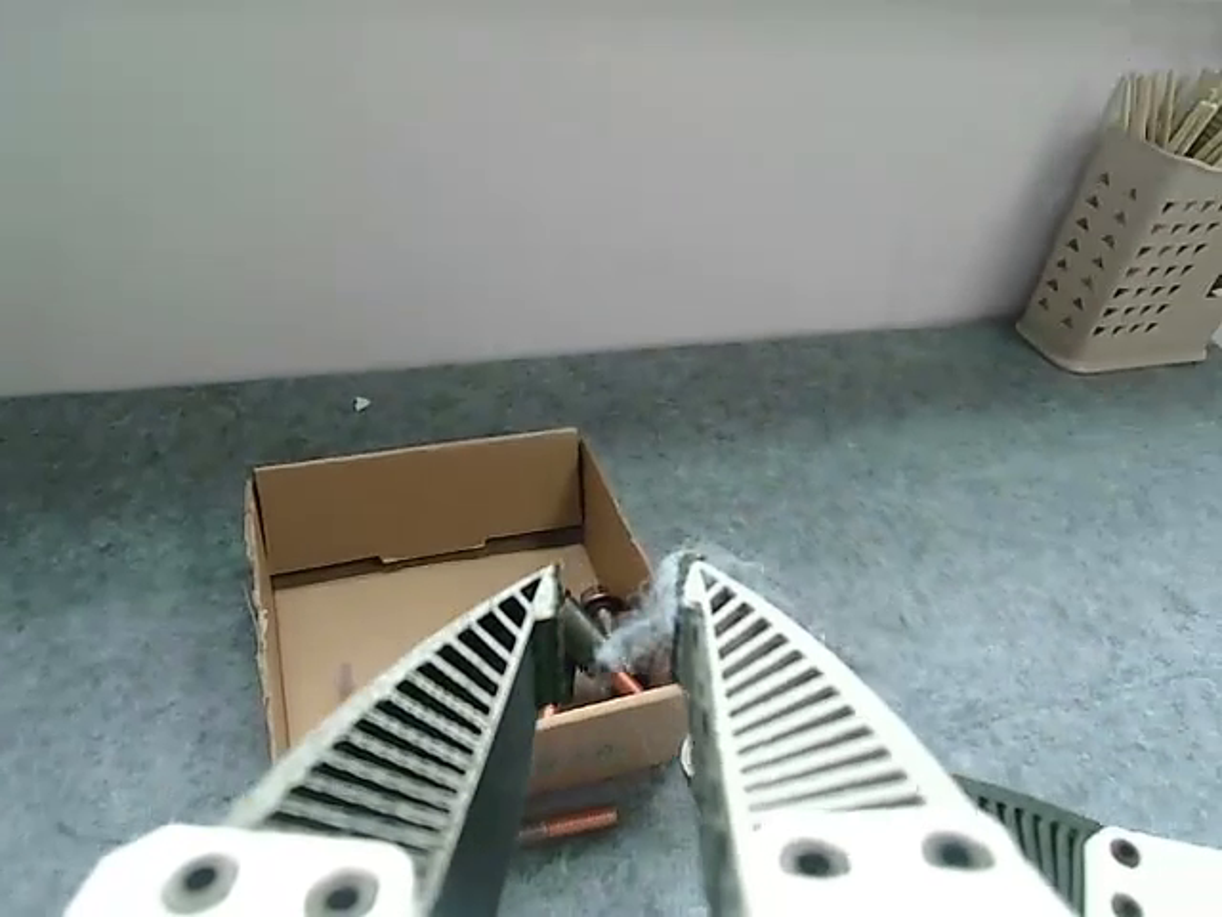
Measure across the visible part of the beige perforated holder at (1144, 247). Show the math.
Actual size ≈ 15.6 cm
Opposite edges: (1097, 372), (1192, 161)
Size in pixels = sqrt((1192 - 1097)^2 + (372 - 161)^2) = 231 px
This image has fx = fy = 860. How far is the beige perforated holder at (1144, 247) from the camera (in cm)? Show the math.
Depth = focal length * actual size / size in pixels = 860 * 15.6 / 231 = 58.1 cm
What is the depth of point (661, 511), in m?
0.46
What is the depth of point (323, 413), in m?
0.49
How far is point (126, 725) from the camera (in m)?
0.34
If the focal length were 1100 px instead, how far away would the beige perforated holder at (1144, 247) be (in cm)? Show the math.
Depth = focal length * actual size / size in pixels = 1100 * 15.6 / 231 = 74.3 cm
